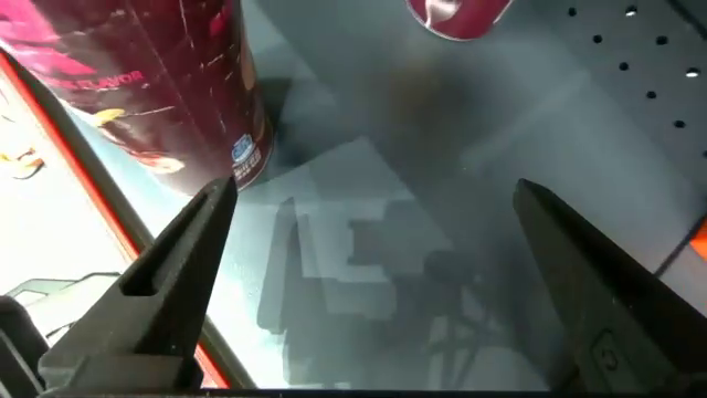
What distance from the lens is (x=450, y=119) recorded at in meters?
0.24

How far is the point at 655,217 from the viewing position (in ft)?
0.79

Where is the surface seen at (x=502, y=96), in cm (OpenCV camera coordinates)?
(10.4, -7.0, 24.9)

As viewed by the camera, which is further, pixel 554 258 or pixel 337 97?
pixel 337 97

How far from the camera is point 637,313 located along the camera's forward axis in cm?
7.1

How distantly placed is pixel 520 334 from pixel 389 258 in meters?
0.09

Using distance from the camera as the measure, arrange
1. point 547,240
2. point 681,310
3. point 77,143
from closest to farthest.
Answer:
point 681,310 → point 547,240 → point 77,143

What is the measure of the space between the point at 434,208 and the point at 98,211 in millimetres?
182

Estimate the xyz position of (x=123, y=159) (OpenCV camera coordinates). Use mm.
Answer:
(-123, -21, 195)

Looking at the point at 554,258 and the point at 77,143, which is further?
the point at 77,143

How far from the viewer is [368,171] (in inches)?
8.47

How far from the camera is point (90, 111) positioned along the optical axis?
3.82 inches

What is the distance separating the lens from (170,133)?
0.12 meters

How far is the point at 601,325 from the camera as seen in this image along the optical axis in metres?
0.08

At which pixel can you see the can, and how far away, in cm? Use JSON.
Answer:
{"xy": [145, 76], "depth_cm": 8.9}

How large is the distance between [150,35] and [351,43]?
17.9 centimetres

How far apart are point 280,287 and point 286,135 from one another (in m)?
0.09

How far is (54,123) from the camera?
196 mm
